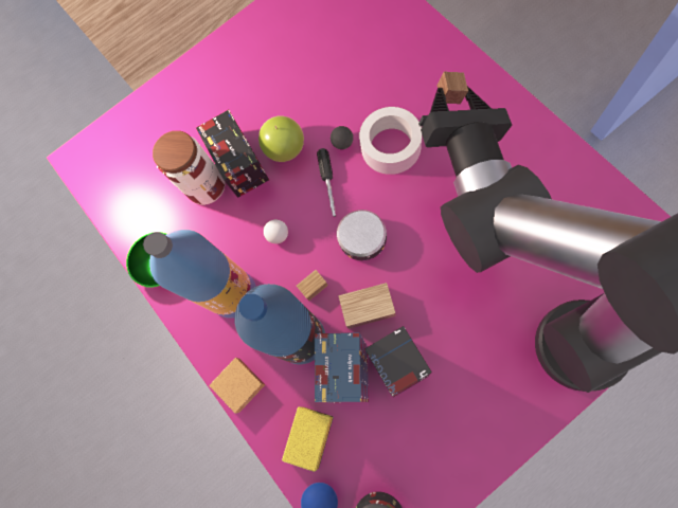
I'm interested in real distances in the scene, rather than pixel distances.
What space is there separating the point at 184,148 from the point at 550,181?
2.052 ft

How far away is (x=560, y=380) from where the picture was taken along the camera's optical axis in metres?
0.822

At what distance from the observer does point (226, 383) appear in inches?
34.85

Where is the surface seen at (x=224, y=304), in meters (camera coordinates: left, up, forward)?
(0.180, -0.079, 0.840)

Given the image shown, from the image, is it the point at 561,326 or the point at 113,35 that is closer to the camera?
the point at 561,326

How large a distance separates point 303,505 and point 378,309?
0.318 meters

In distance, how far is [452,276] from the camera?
916 mm

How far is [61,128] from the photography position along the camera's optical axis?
212.7cm

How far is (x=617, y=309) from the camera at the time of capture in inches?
21.41

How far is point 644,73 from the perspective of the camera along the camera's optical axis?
1.499 metres

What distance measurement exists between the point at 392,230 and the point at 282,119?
0.914 ft

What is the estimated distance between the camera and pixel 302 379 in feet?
2.948

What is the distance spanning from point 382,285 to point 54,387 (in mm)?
1473

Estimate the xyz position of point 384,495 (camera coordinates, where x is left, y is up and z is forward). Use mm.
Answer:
(-67, -361, 800)

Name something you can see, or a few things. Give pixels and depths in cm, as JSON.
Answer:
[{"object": "ball", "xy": [341, 138], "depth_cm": 96.6}, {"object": "can", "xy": [361, 235], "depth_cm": 91.8}, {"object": "screwdriver", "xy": [326, 175], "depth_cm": 97.1}, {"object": "block", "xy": [311, 285], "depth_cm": 91.5}]

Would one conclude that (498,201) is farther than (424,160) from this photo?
No

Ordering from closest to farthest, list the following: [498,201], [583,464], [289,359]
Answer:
1. [498,201]
2. [289,359]
3. [583,464]

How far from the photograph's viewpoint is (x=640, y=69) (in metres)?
1.501
